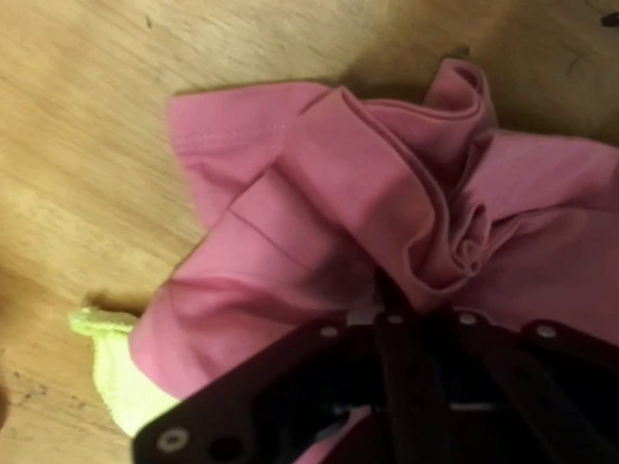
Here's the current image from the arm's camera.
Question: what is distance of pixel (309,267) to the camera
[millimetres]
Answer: Roughly 161 millimetres

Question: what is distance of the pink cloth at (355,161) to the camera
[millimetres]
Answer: Roughly 151 millimetres

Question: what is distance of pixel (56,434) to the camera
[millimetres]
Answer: Roughly 220 millimetres

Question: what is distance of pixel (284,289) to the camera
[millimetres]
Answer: Roughly 163 millimetres

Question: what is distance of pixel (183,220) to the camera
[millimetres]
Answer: Roughly 180 millimetres

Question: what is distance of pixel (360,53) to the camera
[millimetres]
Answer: Roughly 156 millimetres

